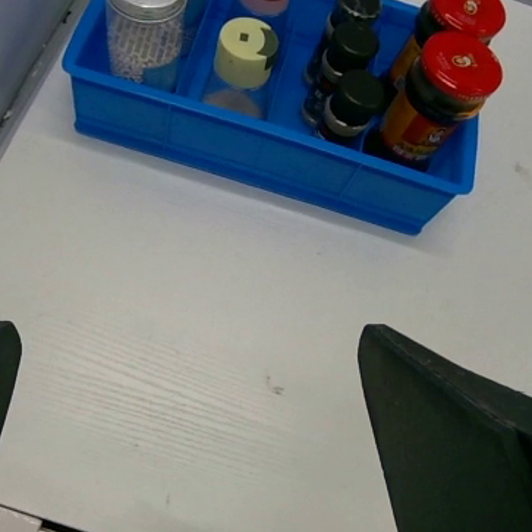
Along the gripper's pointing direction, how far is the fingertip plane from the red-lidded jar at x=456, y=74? Approximately 30.1 centimetres.
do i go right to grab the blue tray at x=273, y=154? yes
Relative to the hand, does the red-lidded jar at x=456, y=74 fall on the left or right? That's right.
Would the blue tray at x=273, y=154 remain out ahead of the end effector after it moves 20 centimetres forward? yes
